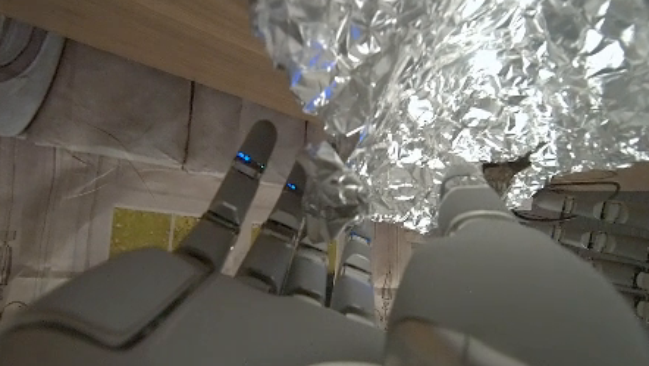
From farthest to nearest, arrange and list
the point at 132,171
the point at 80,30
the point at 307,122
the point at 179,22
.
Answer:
1. the point at 307,122
2. the point at 132,171
3. the point at 80,30
4. the point at 179,22

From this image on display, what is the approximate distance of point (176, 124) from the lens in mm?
485

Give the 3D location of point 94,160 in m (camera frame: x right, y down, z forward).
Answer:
(-0.310, -0.025, 0.446)

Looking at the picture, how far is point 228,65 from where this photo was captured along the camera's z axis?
416 millimetres

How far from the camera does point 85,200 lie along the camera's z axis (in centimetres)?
43.5

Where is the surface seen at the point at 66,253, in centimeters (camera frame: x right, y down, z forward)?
(-33.7, 8.7, 42.0)

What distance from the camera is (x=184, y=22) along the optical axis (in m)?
0.335

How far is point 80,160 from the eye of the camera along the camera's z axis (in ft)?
1.448

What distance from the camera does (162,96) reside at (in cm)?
48.2

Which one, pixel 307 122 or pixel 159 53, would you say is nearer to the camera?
pixel 159 53

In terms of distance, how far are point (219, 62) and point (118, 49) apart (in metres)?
0.138

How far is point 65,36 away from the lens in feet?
1.393

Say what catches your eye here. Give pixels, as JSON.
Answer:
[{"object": "foil", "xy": [510, 63]}]

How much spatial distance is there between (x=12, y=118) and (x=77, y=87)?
0.264ft

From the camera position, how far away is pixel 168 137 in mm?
479

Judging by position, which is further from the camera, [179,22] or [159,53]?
[159,53]

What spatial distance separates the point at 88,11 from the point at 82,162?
0.606ft

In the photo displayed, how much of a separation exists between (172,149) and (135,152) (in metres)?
0.047
